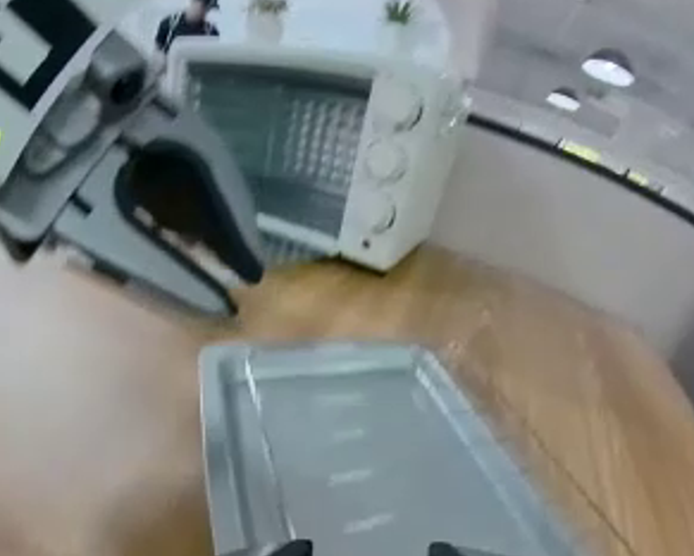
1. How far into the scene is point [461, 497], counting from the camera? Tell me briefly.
Along the camera's viewing axis, point [461, 497] is 8.2 inches out.
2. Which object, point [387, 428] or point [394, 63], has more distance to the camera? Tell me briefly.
As for point [387, 428] and point [394, 63], the farther away is point [394, 63].
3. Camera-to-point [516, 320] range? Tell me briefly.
Seen from the camera, point [516, 320] lies at a depth of 19.4 inches.
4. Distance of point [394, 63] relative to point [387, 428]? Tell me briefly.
Measured point to point, point [387, 428] and point [394, 63] are 15.5 inches apart.
